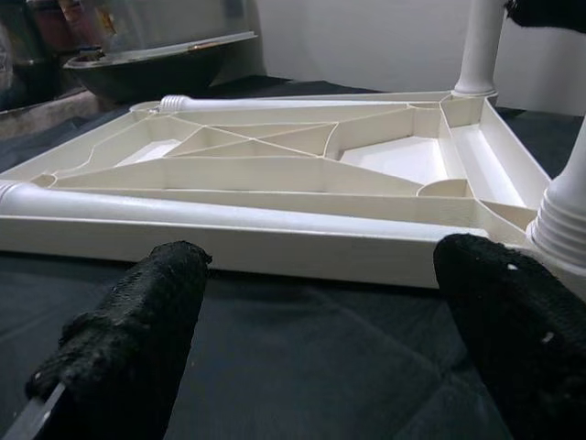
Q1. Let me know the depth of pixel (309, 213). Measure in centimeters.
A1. 22.5 centimeters.

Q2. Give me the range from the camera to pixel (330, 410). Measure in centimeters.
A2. 14.4 centimeters.

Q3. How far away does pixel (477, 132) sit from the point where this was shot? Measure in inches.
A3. 15.1 inches.

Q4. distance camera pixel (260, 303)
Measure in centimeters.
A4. 19.9 centimeters.

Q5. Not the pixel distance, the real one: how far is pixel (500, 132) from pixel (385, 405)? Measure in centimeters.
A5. 27.2 centimeters.

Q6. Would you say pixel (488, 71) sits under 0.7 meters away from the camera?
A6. Yep.

